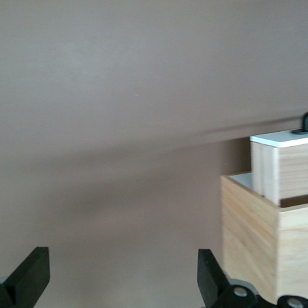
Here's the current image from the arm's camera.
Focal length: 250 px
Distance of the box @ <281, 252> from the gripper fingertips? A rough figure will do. approximately 35 centimetres
